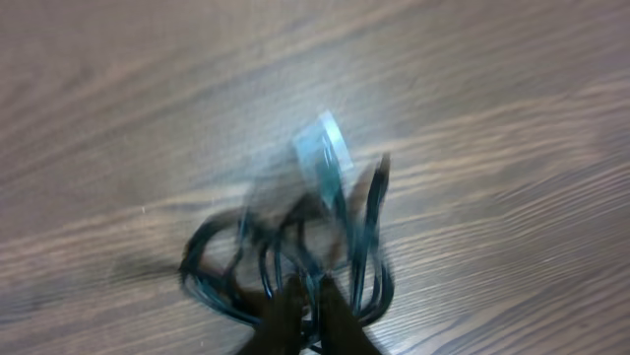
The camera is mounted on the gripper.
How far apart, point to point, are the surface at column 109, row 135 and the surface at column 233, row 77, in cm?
The surface at column 109, row 135 and the surface at column 233, row 77 are 11.1 cm apart.
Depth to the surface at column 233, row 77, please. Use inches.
From the viewpoint of this photo, the surface at column 233, row 77 is 10.6 in away.
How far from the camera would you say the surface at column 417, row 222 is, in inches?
The surface at column 417, row 222 is at a depth of 10.7 in.
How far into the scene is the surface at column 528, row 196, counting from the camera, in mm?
The surface at column 528, row 196 appears at a camera distance of 281 mm.
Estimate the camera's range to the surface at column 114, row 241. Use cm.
The surface at column 114, row 241 lies at roughly 25.2 cm from the camera.
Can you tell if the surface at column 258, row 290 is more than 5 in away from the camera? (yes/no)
yes
